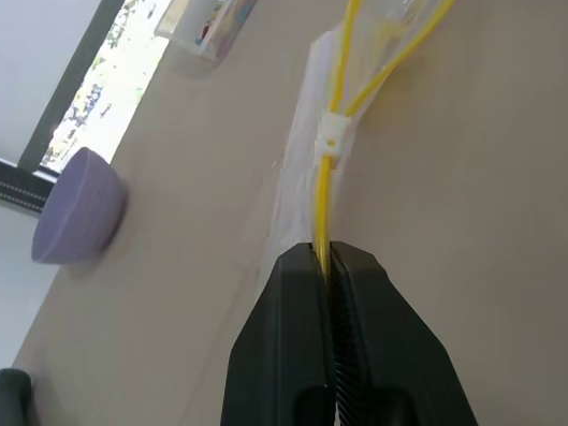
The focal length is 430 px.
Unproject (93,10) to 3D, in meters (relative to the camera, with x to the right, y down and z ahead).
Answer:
(-0.318, -0.340, 0.706)

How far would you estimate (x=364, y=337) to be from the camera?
6.5 centimetres

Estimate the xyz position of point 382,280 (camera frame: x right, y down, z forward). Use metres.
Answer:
(0.018, 0.012, 0.076)

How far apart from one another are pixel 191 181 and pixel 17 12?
0.548 m

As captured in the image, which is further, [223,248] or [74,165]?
[74,165]

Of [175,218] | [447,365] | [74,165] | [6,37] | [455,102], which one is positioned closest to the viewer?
[447,365]

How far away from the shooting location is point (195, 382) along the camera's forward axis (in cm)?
23.8

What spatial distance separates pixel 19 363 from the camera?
51.2 centimetres

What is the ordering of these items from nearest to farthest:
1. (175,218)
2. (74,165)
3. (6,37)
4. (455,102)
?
(455,102) < (175,218) < (74,165) < (6,37)

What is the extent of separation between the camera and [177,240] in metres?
0.320

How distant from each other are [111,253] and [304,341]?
1.278 ft

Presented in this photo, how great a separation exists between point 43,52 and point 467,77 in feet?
2.347

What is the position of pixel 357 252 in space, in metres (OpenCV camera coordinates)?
(0.015, 0.008, 0.086)

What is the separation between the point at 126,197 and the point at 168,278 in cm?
16.5

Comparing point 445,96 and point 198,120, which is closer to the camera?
point 445,96

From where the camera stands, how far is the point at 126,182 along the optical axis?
45.9 centimetres

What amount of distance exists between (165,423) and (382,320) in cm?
22.3

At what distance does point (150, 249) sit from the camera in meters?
0.350

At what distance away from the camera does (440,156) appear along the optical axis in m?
0.176

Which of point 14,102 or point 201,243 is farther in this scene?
point 14,102

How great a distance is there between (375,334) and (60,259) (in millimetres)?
402

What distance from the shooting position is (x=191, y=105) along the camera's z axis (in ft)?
1.315

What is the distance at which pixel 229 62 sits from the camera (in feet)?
1.227
